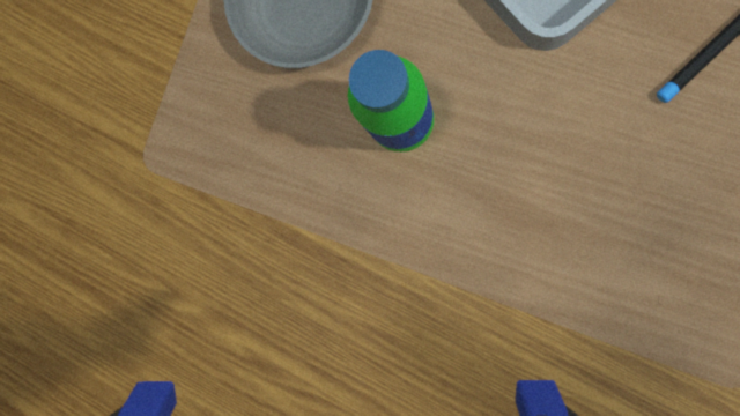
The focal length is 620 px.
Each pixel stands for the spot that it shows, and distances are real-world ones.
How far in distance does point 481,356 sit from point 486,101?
16.8 cm

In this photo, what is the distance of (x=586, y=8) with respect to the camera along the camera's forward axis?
14.88 inches

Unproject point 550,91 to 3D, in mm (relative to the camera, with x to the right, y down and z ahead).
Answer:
(118, -76, 405)

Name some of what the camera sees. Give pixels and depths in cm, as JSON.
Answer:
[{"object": "pencil", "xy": [700, 61], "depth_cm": 38.3}, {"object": "bottle", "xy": [391, 101], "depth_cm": 31.5}]

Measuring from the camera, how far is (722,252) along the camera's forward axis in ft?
1.255

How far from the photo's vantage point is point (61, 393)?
1.477 ft

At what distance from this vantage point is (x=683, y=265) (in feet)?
1.265

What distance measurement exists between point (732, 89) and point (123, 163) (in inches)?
16.27

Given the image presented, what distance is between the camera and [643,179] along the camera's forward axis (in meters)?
0.393

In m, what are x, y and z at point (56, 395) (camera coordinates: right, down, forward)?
(-0.228, 0.136, 0.451)

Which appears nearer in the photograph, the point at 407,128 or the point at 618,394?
the point at 407,128

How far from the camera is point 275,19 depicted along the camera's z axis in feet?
1.428

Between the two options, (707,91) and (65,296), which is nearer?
(707,91)

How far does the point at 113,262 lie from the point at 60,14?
0.193m

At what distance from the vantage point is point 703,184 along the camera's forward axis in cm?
38.7

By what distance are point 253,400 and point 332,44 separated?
24.9 centimetres

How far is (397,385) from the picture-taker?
411 millimetres

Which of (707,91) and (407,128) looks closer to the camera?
(407,128)
